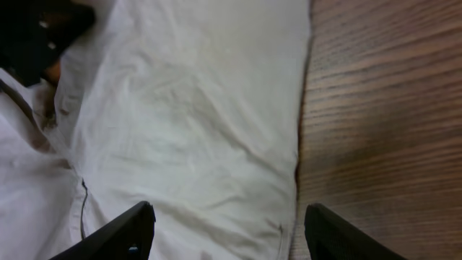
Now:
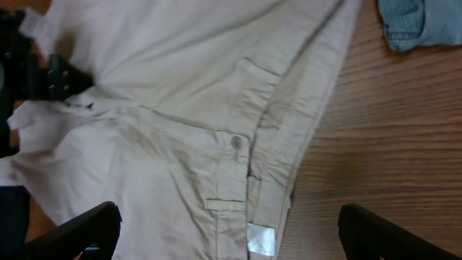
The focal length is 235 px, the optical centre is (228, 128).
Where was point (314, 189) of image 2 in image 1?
[340, 150]
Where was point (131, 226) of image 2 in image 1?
hidden
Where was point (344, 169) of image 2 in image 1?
[382, 112]
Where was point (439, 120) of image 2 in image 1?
out of view
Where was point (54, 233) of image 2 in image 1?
on the gripper
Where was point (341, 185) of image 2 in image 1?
[380, 136]
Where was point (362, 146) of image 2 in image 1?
[405, 72]
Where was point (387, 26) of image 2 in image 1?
out of view
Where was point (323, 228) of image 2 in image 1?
[361, 204]
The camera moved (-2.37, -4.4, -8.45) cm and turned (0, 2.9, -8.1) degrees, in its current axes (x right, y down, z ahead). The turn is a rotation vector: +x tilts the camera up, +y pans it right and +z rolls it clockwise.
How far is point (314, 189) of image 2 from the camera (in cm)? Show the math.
Match in image 1: (340, 150)
Lens distortion: small
Corrected for the turn = (340, 150) rotated by (0, -2.9, 8.1) degrees = (322, 164)
Shift in y = 164 - 189 = -25 px
Pixels from centre = 164 - 128 = 36 px
Depth = (focal length * move down - pixels from centre * move ahead) / shift = (235 * (-4.4) - 36 * (-8.45)) / (-25) = (-1034 - (-304.2)) / (-25) = -729.8 / (-25) = 29.2 cm
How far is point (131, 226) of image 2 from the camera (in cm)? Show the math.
Match in image 1: hidden, so can't triangulate
Estimated depth ≈ 38.5 cm
